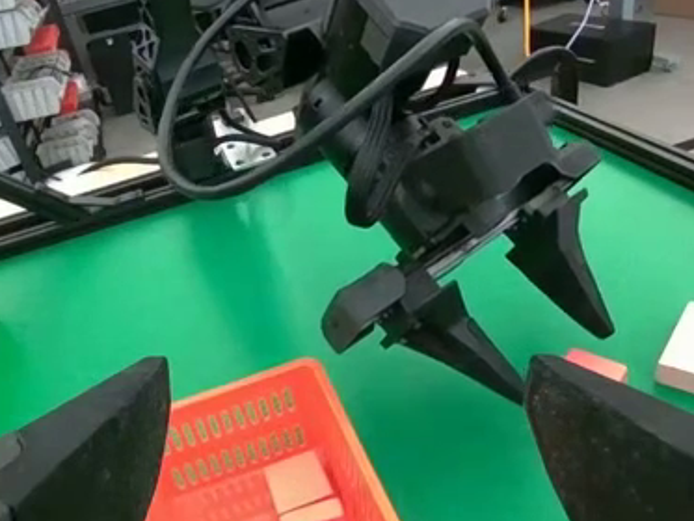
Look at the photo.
(1) Which lies at a shorter distance from the camera: the point at column 123, row 84 or the point at column 328, row 287?
Options: the point at column 123, row 84 | the point at column 328, row 287
Solution: the point at column 328, row 287
(2) Which lies at a shorter distance from the camera: the point at column 263, row 134 or the point at column 43, row 443?
Options: the point at column 43, row 443 | the point at column 263, row 134
Solution: the point at column 43, row 443
(3) Which lies at a shorter distance from the camera: the point at column 624, row 399 or the point at column 93, row 121?
Options: the point at column 93, row 121 | the point at column 624, row 399
Solution: the point at column 624, row 399
(4) How much is the distance from the point at column 263, row 134 to the point at column 43, row 443?
Options: 27.8 centimetres | 128.7 centimetres | 59.8 centimetres | 277.0 centimetres
Solution: 59.8 centimetres
